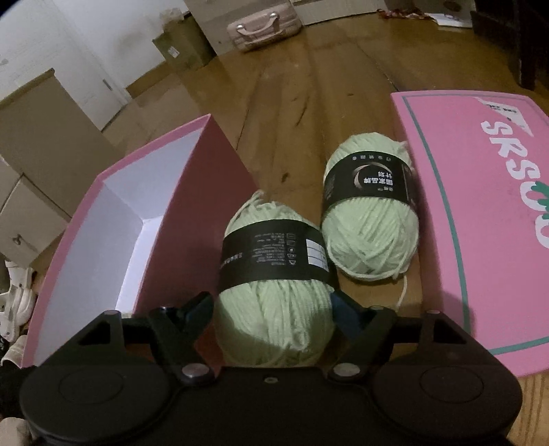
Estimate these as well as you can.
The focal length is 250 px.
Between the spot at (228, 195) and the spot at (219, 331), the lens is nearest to the spot at (219, 331).
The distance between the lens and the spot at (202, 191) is 19 cm.
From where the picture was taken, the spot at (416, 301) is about 16 cm away.
